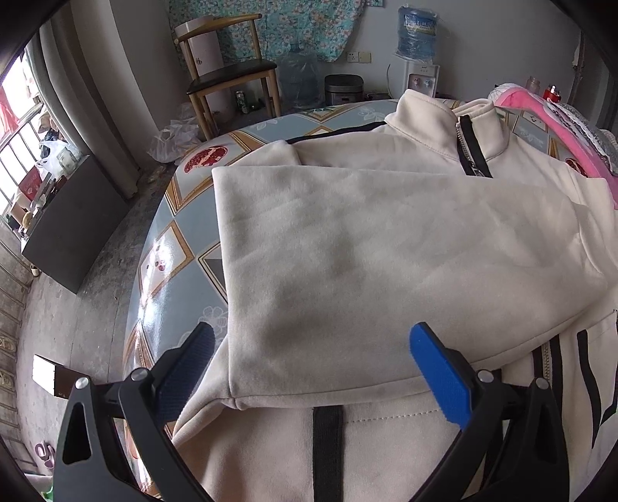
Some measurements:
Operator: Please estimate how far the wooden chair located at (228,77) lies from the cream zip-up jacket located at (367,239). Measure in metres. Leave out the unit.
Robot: 1.026
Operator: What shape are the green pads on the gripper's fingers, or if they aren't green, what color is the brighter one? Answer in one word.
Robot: Blue
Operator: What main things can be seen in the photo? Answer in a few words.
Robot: Folded garment, patterned table, chair, water bottles, curtains, gripper
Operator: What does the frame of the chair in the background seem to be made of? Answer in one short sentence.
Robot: The chair's frame seems to be made of wood.
